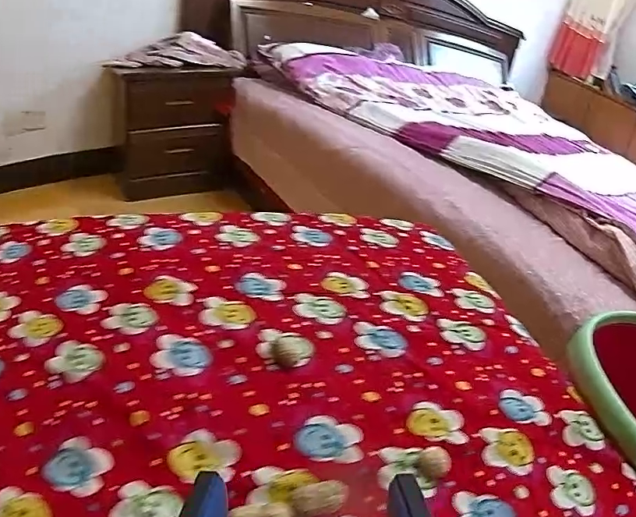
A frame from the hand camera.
Q: In this picture, how far from the camera is point (622, 105)? Tell me briefly.
A: Maybe 2.6m.
Q: Of the two, point (528, 477) and point (142, 85), which is closest to the camera? Answer in a sentence.
A: Pretty sure it's point (528, 477).
Q: distance from camera to point (547, 58)? Tell me briefly.
A: Roughly 3.0m from the viewpoint.
Q: Now find how far point (528, 477) is from point (469, 131). Answer in a sentence.
A: I get 1.4m.
